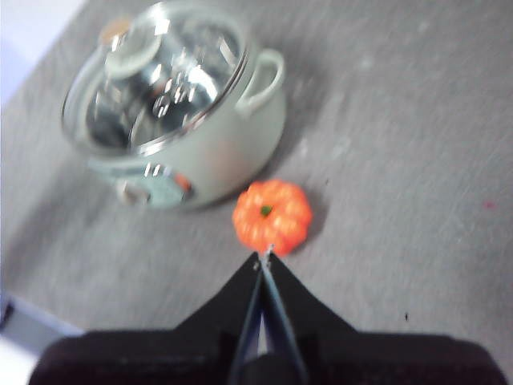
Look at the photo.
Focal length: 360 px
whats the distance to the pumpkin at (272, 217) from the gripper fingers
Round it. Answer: about 23 centimeters
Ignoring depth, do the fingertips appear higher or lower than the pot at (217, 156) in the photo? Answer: lower
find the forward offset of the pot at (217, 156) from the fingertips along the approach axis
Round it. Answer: about 25 centimeters
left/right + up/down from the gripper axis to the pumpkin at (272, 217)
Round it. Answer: right by 1 centimeter, down by 8 centimeters
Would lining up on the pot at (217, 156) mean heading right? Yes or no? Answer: no
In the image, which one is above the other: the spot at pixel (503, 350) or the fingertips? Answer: the fingertips
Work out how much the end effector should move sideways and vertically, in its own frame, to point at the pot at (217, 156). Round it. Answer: left by 5 centimeters and down by 3 centimeters
